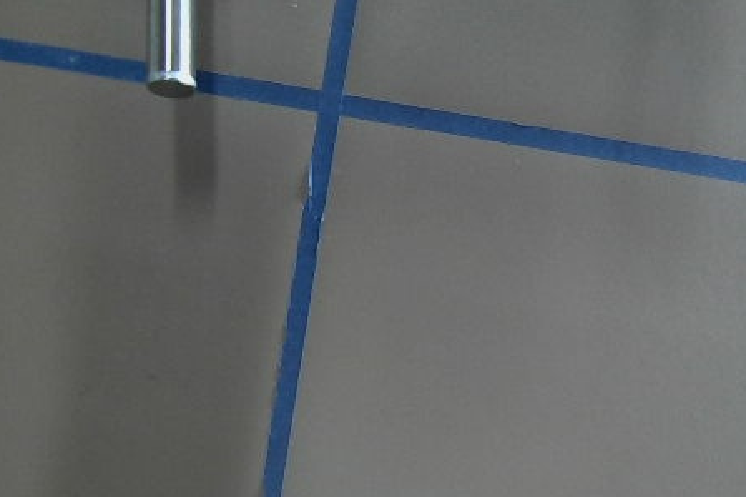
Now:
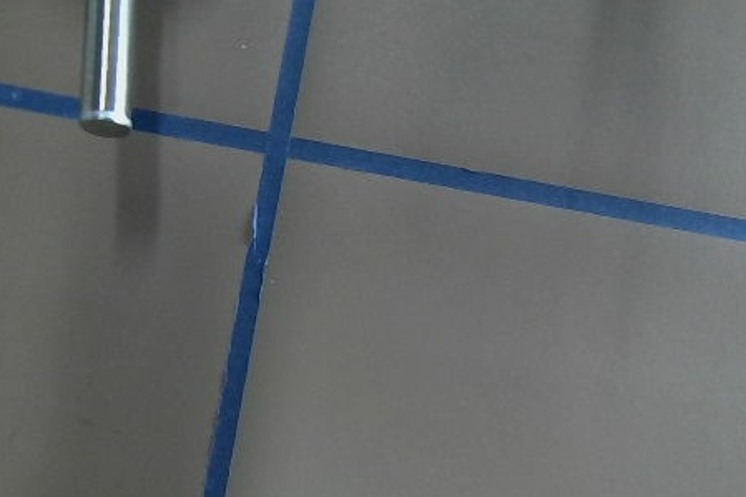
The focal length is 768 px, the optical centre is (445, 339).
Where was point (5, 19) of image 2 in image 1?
out of view
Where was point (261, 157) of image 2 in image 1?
[315, 115]
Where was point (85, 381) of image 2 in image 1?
[151, 337]
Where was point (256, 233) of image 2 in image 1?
[312, 191]
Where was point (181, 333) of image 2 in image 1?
[242, 289]
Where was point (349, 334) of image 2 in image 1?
[404, 288]
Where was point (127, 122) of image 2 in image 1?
[192, 82]
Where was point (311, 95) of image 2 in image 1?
[362, 53]
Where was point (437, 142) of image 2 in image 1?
[487, 97]
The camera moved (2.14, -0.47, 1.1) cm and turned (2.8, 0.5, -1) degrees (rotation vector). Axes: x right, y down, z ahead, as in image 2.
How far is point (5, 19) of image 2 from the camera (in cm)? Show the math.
Match in image 1: out of view, so can't triangulate
Depth: about 34.3 cm
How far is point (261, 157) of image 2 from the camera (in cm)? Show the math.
Match in image 1: (315, 115)
Lens distortion: small
Without the rotation = (315, 115) rotated by (-2.8, -0.5, 1) degrees = (313, 153)
Parallax in x = 313 - 261 = 52 px
Pixels from centre = 313 - 445 = -132 px
Depth = (focal length * move right - pixels from centre * move ahead) / parallax = (768 * 2.14 - (-132) * 1.1) / 52 = (1643.52 - (-145.2)) / 52 = 1788.72 / 52 = 34.4 cm
